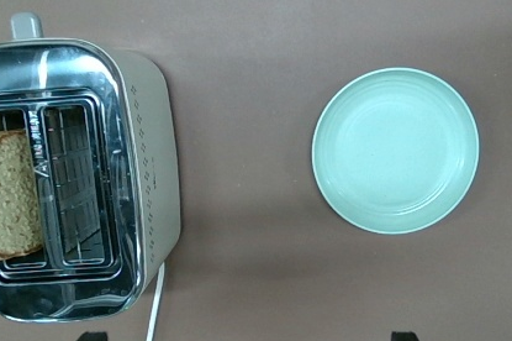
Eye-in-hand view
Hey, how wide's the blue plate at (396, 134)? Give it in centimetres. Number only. 19.8
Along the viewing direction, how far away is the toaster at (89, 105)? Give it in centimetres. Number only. 40.0
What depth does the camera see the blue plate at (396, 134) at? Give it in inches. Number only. 22.9
